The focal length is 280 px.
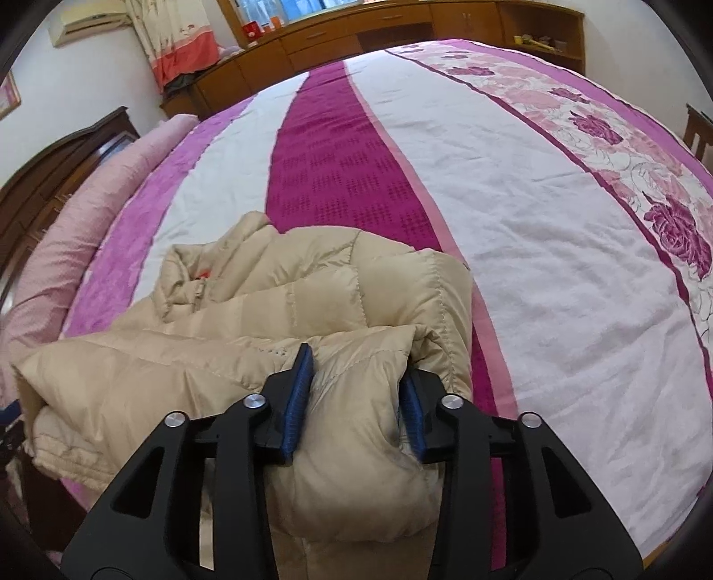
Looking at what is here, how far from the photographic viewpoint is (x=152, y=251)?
0.396m

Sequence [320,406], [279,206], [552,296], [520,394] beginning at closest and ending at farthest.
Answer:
[320,406] → [520,394] → [552,296] → [279,206]

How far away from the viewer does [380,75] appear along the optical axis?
569 mm

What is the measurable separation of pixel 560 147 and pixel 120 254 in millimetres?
846

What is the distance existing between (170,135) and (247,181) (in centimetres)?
111.5

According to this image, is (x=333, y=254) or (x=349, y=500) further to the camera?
(x=333, y=254)

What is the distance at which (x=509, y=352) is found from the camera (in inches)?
5.70

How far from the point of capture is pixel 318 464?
75 mm

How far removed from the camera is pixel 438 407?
0.076 meters

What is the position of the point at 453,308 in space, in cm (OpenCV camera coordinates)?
(5.1, 1.2, 13.0)

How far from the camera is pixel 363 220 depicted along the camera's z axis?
255 millimetres

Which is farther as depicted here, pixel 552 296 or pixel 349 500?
pixel 552 296

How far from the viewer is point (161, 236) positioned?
41.3 cm

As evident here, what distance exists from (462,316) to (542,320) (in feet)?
0.233

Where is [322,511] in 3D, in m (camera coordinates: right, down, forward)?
(-0.010, 0.074, 0.066)

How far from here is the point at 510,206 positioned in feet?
0.664

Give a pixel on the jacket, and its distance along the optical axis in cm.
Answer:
(268,312), 17.9 cm

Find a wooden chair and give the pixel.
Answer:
[700,134]

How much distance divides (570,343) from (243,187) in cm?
44.7
